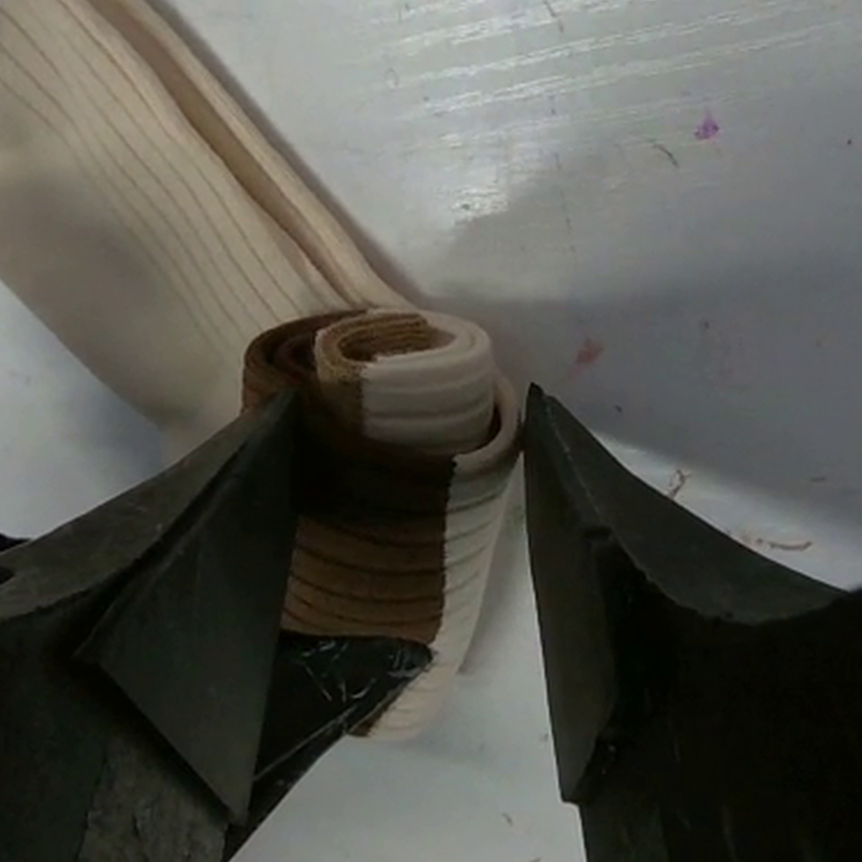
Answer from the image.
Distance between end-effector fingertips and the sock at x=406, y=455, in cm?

It's 1.2 centimetres.

